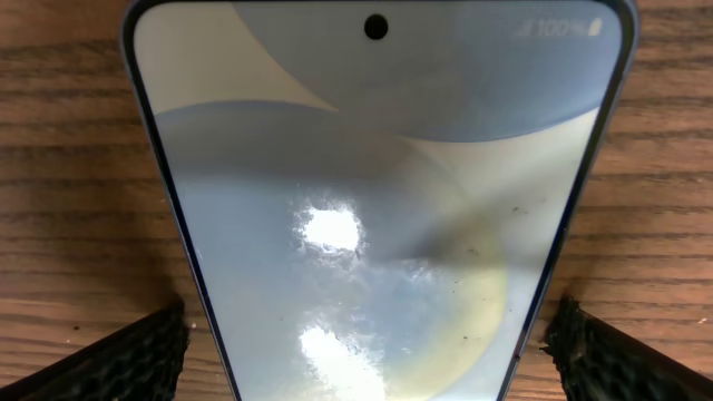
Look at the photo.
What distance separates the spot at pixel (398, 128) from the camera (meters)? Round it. Around 0.07 m.
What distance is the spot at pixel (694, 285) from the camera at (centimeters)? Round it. Around 9 cm.
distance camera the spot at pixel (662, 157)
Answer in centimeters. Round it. Around 7 cm.
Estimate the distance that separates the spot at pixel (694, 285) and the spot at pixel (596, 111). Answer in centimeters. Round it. Around 6 cm.
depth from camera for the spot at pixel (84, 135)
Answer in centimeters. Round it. Around 7 cm.
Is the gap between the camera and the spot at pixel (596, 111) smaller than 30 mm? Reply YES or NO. NO.
